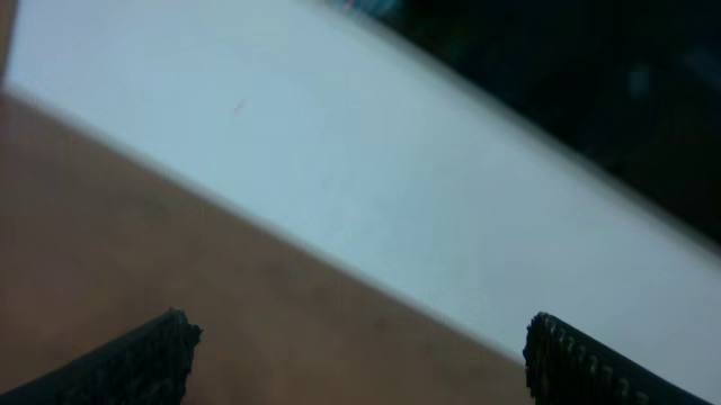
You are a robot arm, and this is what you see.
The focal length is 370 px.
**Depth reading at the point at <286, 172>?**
Roughly 51.5 cm.

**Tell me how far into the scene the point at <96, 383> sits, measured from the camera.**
Roughly 6.3 cm.

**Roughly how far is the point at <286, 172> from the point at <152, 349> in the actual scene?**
Roughly 44.8 cm.

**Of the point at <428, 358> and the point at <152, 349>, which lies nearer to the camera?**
The point at <152, 349>.

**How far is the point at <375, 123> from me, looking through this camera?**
Roughly 49.3 cm.

